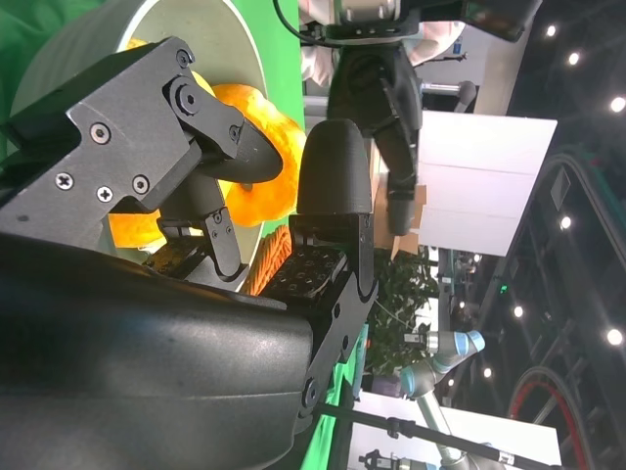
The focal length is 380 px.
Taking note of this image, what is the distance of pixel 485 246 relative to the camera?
2757mm

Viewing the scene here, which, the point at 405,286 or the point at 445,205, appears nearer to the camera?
the point at 445,205

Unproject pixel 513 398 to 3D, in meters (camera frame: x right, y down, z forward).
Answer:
(2.397, 2.017, 4.642)

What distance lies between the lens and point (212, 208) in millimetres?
181

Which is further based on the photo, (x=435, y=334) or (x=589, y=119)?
(x=589, y=119)

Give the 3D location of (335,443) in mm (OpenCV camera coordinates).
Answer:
(47, 589, 1067)

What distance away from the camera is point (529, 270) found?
15.370 feet

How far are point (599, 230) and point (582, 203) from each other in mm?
413

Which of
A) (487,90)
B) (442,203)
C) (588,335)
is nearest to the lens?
(442,203)

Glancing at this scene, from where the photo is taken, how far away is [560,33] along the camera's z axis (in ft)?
14.033

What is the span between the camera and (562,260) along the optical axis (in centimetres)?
405.0

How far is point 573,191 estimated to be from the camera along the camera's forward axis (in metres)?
3.979

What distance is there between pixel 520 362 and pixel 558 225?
1716mm

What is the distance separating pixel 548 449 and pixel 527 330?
3.266m

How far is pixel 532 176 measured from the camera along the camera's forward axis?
2363 mm

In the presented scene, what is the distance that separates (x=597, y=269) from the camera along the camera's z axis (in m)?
3.479

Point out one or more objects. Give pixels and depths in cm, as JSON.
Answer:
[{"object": "bowl", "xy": [245, 49], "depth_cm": 25.7}]

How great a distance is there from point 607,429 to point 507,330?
172.2 centimetres
